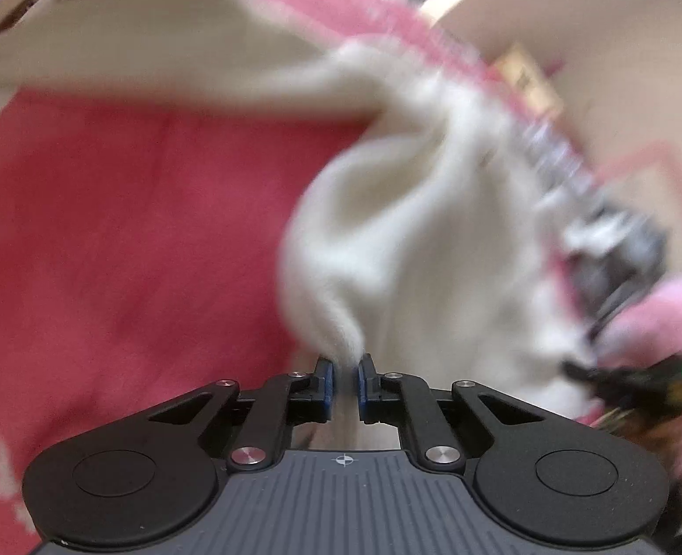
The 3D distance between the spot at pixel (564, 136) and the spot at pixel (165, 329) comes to 1594 millimetres.
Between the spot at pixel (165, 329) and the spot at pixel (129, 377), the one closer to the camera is the spot at pixel (129, 377).
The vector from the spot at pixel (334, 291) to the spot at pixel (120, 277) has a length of 114 millimetres.
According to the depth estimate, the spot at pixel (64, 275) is 126 millimetres from the camera.
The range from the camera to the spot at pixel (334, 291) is 137 millimetres.
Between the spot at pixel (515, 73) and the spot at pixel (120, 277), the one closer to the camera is the spot at pixel (120, 277).
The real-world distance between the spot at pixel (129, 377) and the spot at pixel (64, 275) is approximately 66 millimetres.
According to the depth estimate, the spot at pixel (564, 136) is 1108 millimetres from the camera.
